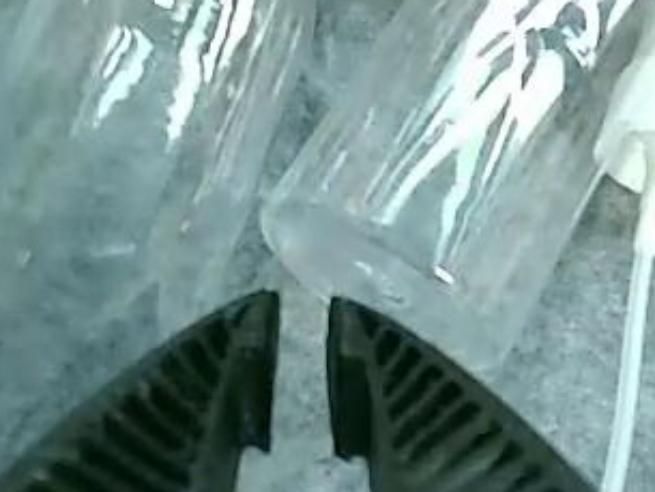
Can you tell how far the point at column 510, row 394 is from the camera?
It's about 0.163 m away.
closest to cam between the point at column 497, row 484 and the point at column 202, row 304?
The point at column 497, row 484.
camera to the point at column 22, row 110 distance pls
About 0.158 m.
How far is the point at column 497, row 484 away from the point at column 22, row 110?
It's about 0.101 m.
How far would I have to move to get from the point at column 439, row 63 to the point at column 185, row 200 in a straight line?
Roughly 0.047 m in a straight line.
